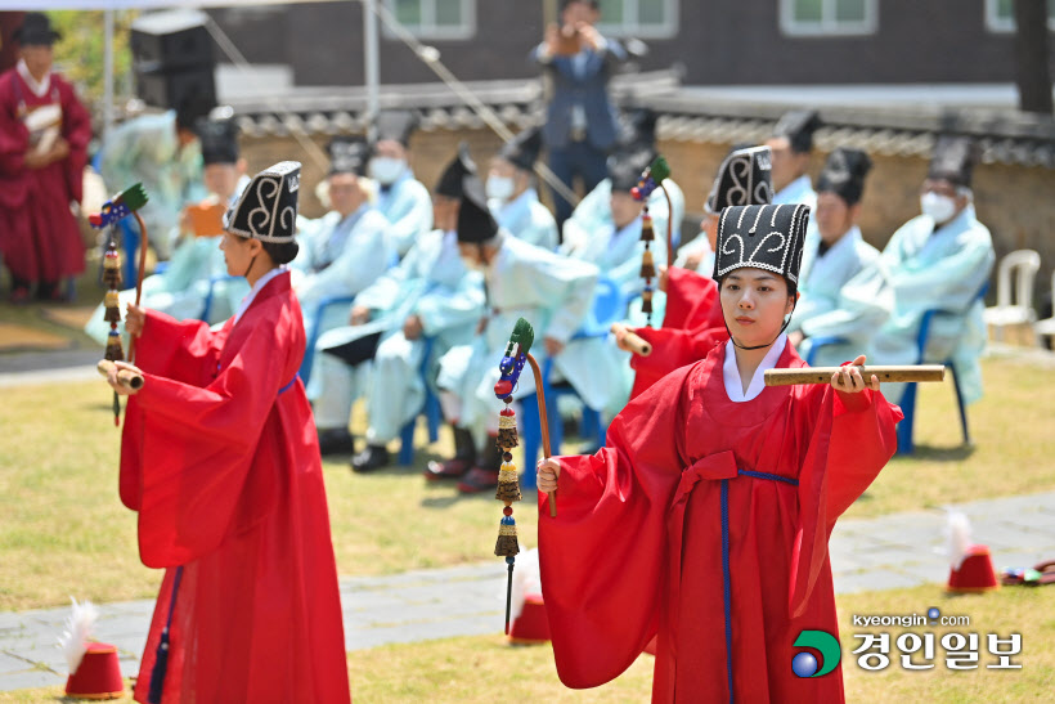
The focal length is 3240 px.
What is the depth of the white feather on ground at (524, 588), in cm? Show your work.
Edge pixels: (521, 547), (518, 616)
Physical size ~ 24.8 cm
Apparent size = sqrt((521 - 518)**2 + (616 - 547)**2) = 69 px
Depth = focal length * physical size / apparent size = 3240 * 24.8 / 69 = 1164.5 cm
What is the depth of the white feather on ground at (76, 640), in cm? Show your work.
Edge pixels: (88, 600), (68, 673)
Physical size ~ 23.6 cm
Apparent size = sqrt((88 - 68)**2 + (673 - 600)**2) = 76 px
Depth = focal length * physical size / apparent size = 3240 * 23.6 / 76 = 1006.1 cm
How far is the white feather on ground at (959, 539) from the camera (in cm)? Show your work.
Edge pixels: (952, 509), (958, 568)
Physical size ~ 23.0 cm
Apparent size = sqrt((958 - 952)**2 + (568 - 509)**2) = 59 px
Depth = focal length * physical size / apparent size = 3240 * 23.0 / 59 = 1263.1 cm
